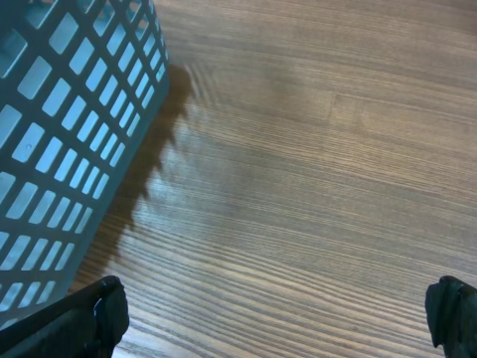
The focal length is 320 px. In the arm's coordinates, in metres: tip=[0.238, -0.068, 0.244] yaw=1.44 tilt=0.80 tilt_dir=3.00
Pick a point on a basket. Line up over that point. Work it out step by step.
Basket: at (66, 59)
Going straight down, the gripper lands at: (277, 294)
Offset right in the image ≈ -0.148 m
Offset up in the image ≈ 0.150 m
Image right, in the arm's axes = (cos(yaw), sin(yaw)) = (cos(1.44), sin(1.44)) = (0.130, 0.991)
Image up, in the arm's axes = (-sin(yaw), cos(yaw)) = (-0.991, 0.130)
Move = offset right × image right + offset up × image up = -0.148 × (0.130, 0.991) + 0.150 × (-0.991, 0.130) = (-0.168, -0.127) m
Goal = tip + move = (0.238, -0.068) + (-0.168, -0.127) = (0.070, -0.195) m
Distance to move = √((-0.168)² + (-0.127)²) = 0.211 m
Lined up already (within 0.02 m)? 0.211 ≥ 0.02, so no
